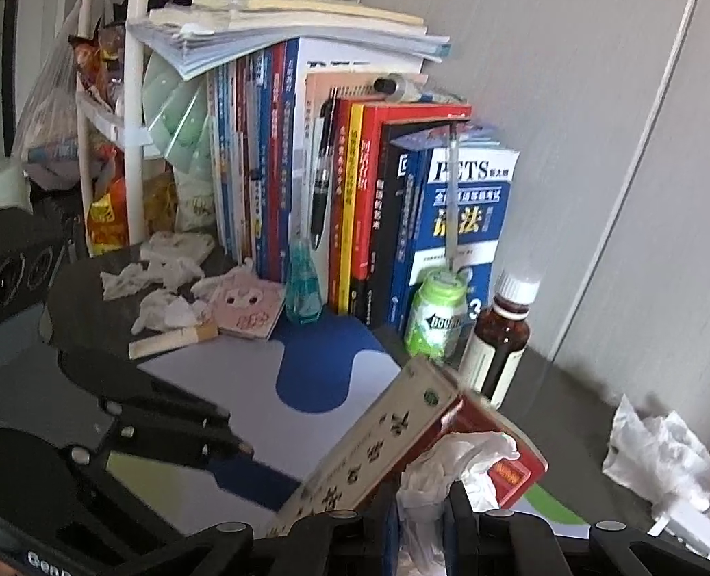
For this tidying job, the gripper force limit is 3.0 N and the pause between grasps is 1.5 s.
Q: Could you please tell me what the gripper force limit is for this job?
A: 3.0 N
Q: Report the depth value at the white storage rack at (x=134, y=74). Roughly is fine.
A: 485 millimetres from the camera.
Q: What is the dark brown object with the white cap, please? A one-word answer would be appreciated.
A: Bottle
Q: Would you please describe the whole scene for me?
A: A black robotic gripper reaches over a cluttered desk, with crumpled white tissue at its jaws and a cardboard box just beyond. Books stand upright towards the back, near a few small containers and more crumpled tissues. A white rack with bags is on the left, and a plain grey wall or panel is on the right.
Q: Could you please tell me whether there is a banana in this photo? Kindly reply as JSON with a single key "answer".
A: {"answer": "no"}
